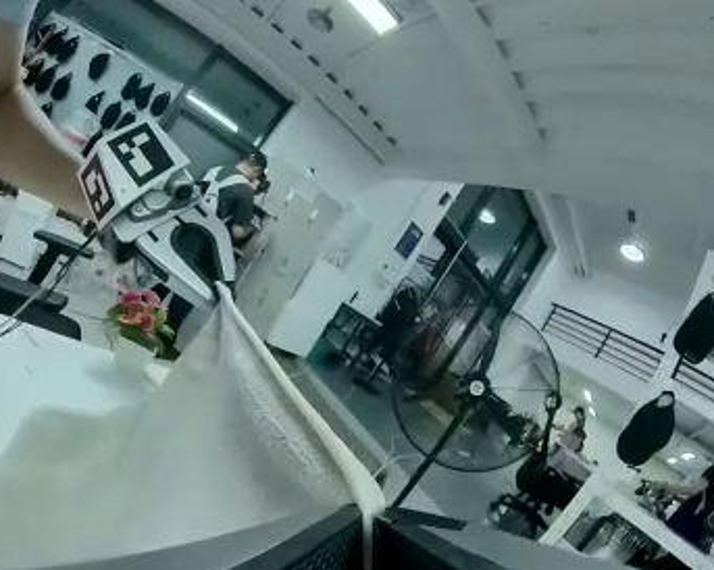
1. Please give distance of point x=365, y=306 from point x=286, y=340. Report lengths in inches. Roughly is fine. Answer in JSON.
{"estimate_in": 51}
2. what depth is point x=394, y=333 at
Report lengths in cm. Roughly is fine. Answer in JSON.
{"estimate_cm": 433}
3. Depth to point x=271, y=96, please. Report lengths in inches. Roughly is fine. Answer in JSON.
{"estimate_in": 128}
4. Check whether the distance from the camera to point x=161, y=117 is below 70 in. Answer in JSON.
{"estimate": false}
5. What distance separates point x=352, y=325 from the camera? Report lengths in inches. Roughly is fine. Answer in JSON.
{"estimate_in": 160}
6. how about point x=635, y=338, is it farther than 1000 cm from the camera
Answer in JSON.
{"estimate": false}
